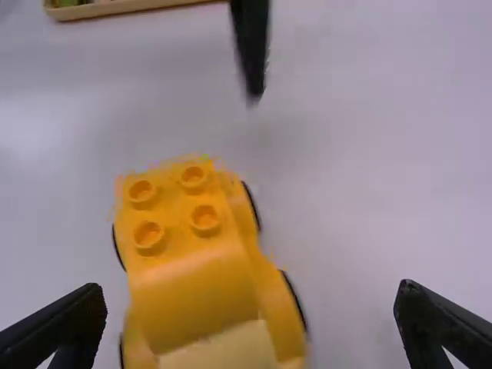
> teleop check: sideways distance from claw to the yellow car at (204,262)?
Left by 12 millimeters.
